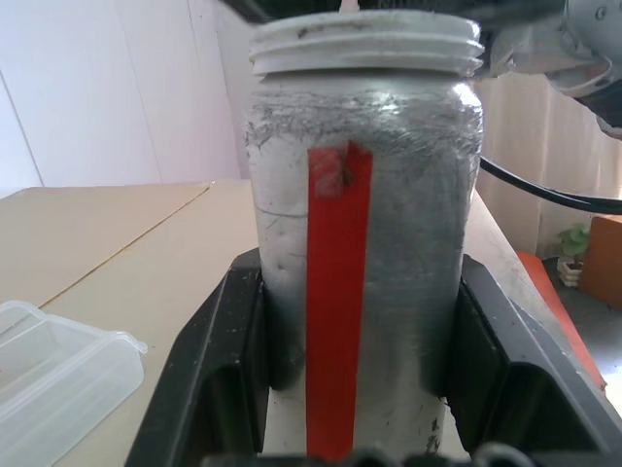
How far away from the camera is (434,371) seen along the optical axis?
0.074 meters

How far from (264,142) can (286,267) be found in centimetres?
2.1

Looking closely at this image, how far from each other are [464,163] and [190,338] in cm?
5.4

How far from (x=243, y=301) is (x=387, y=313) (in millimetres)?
26

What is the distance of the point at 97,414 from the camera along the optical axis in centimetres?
20.0

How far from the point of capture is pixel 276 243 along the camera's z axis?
0.067 meters

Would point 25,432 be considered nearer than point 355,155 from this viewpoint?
No

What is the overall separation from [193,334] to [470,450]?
53 mm

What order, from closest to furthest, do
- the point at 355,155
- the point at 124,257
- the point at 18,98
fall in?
the point at 355,155
the point at 124,257
the point at 18,98

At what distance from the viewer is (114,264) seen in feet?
1.293

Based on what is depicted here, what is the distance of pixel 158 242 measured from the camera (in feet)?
1.437

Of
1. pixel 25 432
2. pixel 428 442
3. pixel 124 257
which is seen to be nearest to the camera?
pixel 428 442

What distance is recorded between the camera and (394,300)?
0.064 m

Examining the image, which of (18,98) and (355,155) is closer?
(355,155)

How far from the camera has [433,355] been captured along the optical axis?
0.235 feet

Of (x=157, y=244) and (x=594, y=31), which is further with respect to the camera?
(x=157, y=244)

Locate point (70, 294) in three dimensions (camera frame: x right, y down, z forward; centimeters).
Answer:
(-21.4, 5.2, 33.9)

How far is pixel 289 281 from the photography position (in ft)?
0.223

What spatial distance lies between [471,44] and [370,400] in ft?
0.211

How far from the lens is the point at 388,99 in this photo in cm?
5.7

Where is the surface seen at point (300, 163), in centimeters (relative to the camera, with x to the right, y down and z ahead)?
(-0.2, -1.1, 6.0)

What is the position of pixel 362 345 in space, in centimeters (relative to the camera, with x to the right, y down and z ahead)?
(0.9, 1.9, 6.7)
